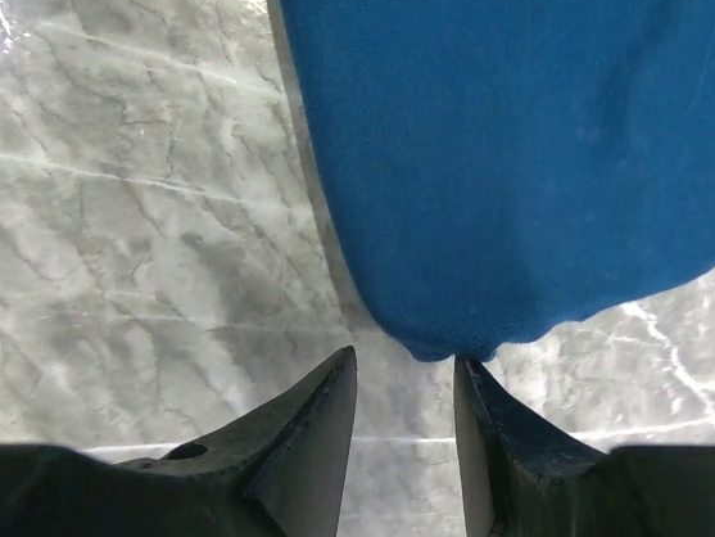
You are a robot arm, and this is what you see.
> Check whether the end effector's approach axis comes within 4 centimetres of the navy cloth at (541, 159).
no
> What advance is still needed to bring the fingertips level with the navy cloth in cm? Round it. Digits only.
5
